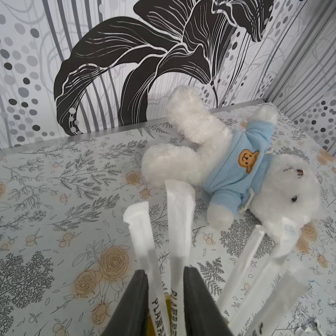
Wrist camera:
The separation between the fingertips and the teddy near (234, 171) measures 253 millimeters.
